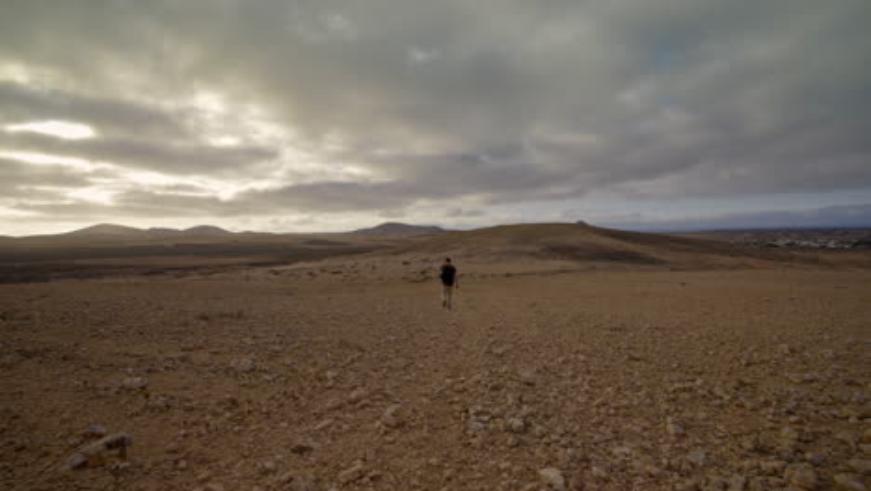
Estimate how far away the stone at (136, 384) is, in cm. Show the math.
Edges: (120, 384), (148, 384)
Real span: about 38.6 cm
Span in the image = 148 - 120 = 28 px
Focal length: about 380 px
Depth = focal length * real span / span in the image = 380 * 38.6 / 28 = 523.9 cm
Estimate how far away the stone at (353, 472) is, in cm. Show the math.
Edges: (340, 482), (365, 465)
Real span: about 29.6 cm
Span in the image = sqrt((365 - 340)^2 + (482 - 465)^2) = 30 px
Depth = focal length * real span / span in the image = 380 * 29.6 / 30 = 374.9 cm
